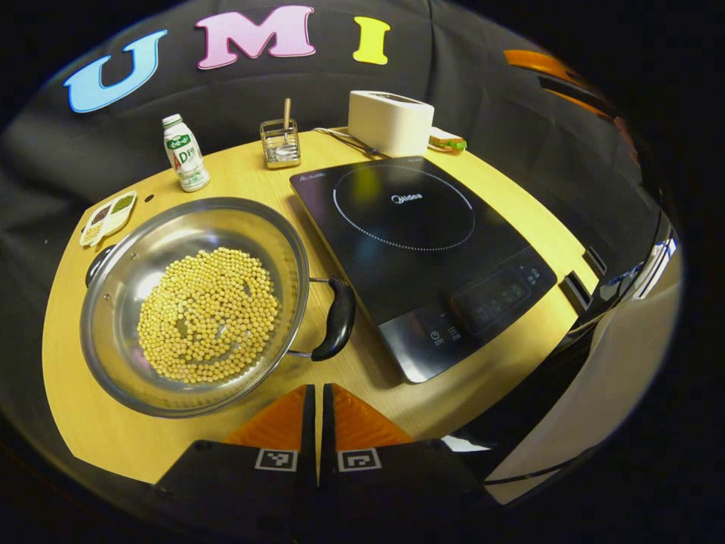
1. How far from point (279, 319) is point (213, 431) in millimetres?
I get 154 millimetres.
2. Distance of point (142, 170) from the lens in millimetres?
That's 424 millimetres.
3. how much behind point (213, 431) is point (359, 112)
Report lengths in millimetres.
308 millimetres farther.
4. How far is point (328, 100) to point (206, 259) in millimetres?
About 734 millimetres apart.
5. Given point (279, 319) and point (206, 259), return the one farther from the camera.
Point (206, 259) is deeper.
